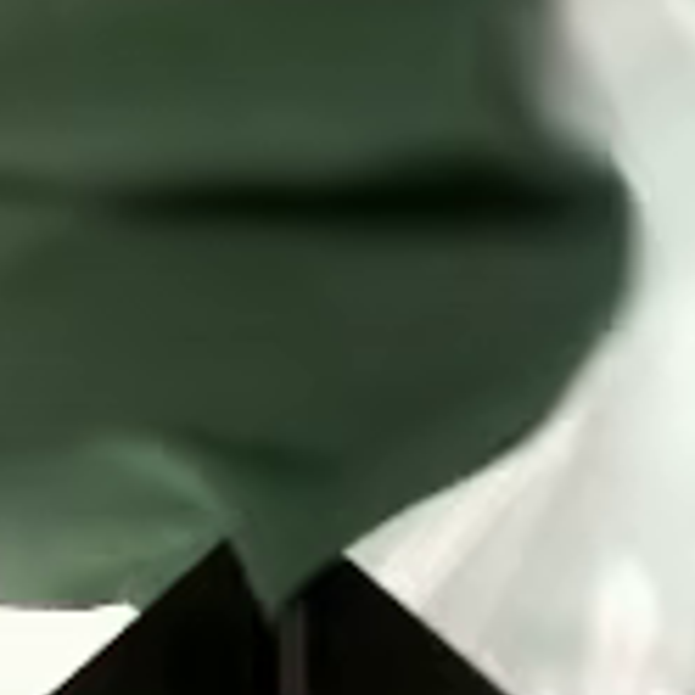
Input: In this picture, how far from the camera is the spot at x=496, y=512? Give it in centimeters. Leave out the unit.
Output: 25.8
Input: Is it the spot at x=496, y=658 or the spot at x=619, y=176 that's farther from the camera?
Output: spot at x=496, y=658
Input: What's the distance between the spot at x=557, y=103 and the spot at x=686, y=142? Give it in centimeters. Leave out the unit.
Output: 2.1
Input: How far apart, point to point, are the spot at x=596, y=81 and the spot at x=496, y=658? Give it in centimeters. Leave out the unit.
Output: 13.7
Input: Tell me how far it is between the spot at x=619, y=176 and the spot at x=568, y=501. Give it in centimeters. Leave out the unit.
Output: 7.0
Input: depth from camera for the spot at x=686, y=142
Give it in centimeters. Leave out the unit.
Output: 19.5
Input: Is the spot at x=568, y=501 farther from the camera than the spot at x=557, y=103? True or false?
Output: True.
